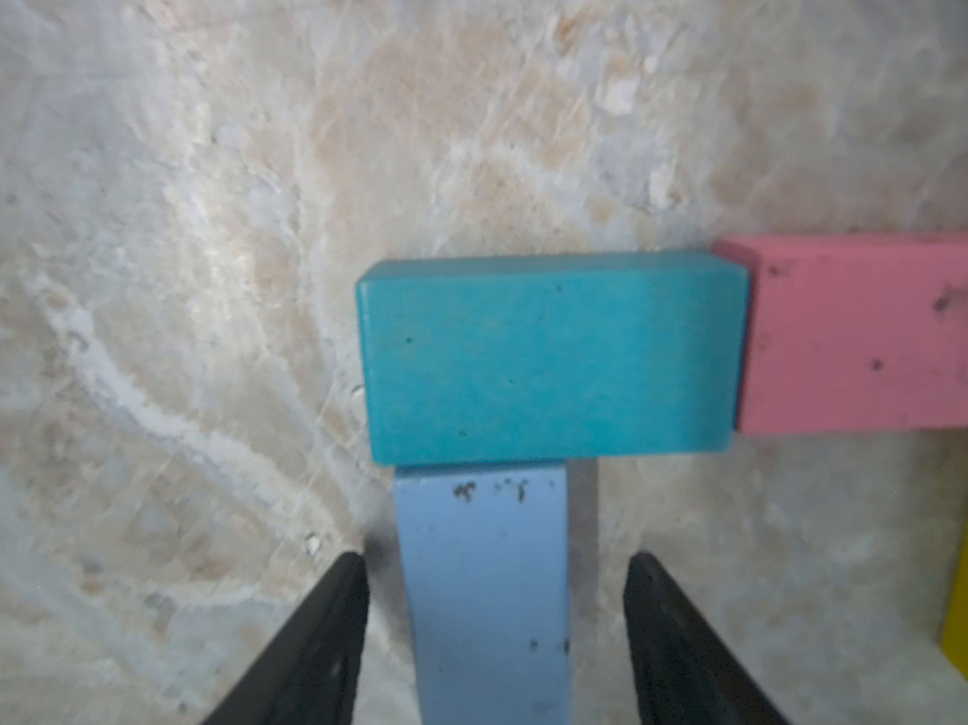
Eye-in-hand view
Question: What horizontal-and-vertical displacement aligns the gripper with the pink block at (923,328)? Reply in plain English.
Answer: It needs 6.6cm right and 5.1cm up.

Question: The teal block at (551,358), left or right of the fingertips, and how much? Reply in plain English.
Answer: About 0.7cm right.

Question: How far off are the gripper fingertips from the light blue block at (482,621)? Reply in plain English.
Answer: Roughly 1.1cm.

